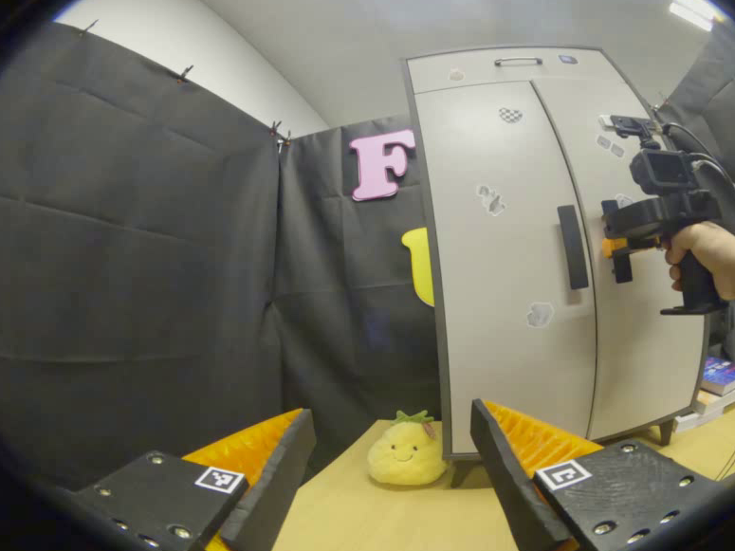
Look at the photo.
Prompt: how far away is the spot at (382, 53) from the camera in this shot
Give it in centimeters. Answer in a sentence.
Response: The spot at (382, 53) lies at roughly 171.2 centimeters from the camera.

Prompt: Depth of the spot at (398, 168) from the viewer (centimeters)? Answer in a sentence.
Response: The camera is separated from the spot at (398, 168) by 110.2 centimeters.

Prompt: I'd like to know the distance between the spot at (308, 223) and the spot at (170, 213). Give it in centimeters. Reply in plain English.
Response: Straight-line distance, the spot at (308, 223) to the spot at (170, 213): 55.4 centimeters.

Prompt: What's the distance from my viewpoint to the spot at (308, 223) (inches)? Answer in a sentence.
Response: The camera is separated from the spot at (308, 223) by 46.1 inches.

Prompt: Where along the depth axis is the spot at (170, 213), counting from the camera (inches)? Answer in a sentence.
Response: In camera coordinates, the spot at (170, 213) has a depth of 29.4 inches.

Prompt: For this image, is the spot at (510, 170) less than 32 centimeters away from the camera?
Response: no

